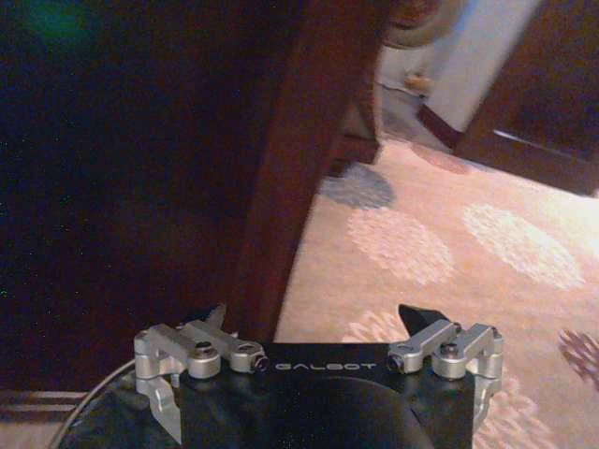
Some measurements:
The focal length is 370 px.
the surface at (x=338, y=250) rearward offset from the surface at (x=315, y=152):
604 mm
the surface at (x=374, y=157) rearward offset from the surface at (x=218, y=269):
772 mm
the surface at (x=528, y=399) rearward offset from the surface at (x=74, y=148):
432 mm
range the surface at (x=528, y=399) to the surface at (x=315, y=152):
741 mm
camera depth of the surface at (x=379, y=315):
813 mm
